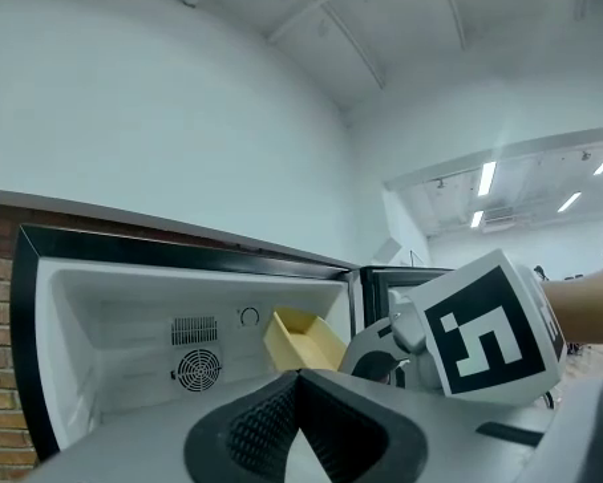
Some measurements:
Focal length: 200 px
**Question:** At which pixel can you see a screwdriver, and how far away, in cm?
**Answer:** I don't see any screwdriver in this image.

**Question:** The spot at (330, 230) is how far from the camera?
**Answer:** Looks like 128.8 cm.

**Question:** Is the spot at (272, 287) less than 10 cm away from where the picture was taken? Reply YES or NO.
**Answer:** NO

